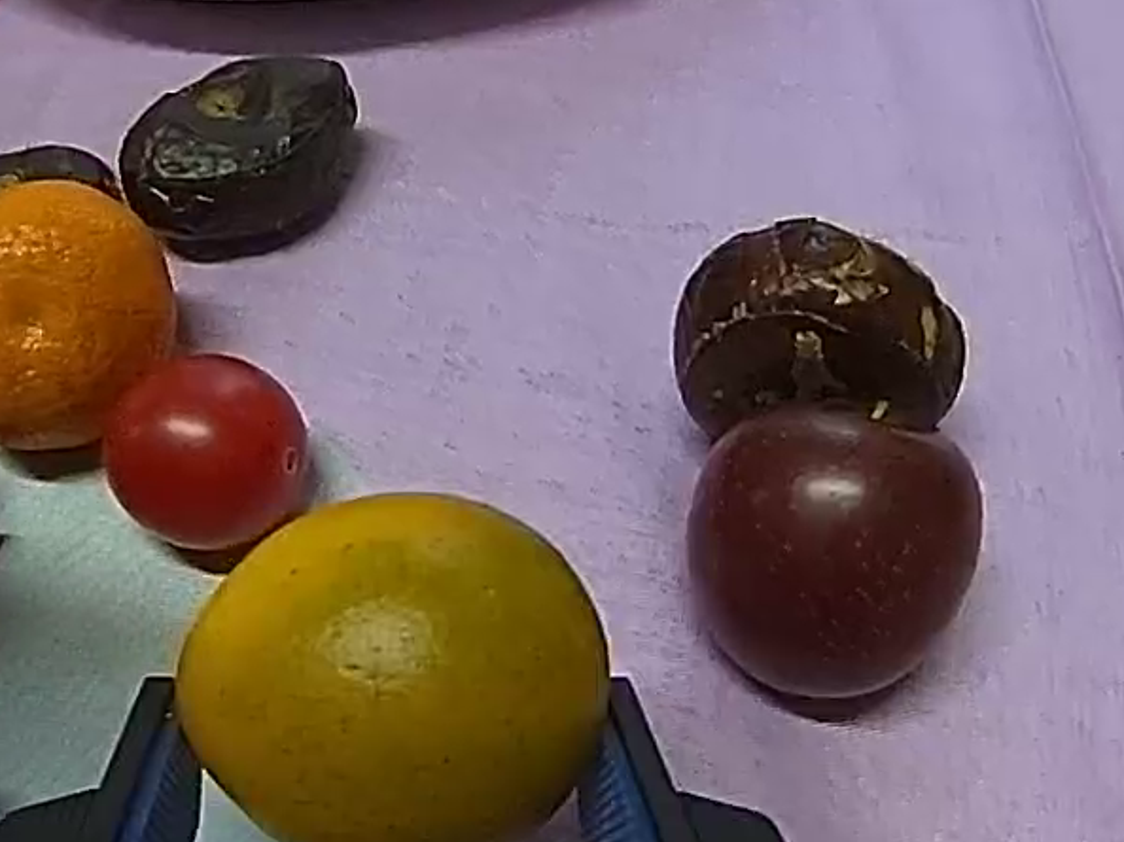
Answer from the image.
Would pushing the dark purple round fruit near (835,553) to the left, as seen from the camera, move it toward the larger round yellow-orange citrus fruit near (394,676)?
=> yes
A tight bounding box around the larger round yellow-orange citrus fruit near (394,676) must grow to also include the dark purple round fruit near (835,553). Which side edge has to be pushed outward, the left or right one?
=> right
